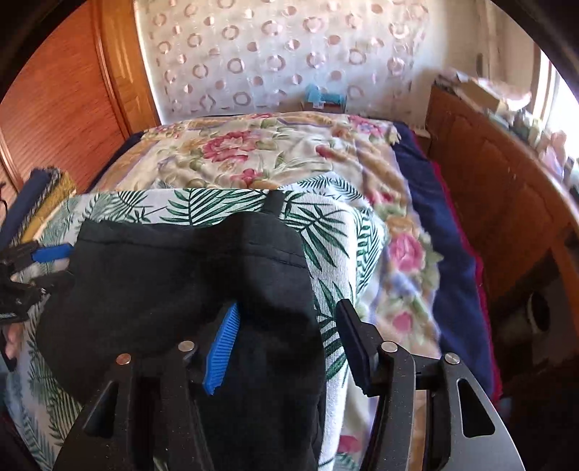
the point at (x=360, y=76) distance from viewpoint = 1.21 meters
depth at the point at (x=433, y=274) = 0.45 meters
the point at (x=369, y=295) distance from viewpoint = 0.44 meters
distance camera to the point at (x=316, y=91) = 1.35 meters
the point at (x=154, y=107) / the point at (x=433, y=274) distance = 2.32 meters
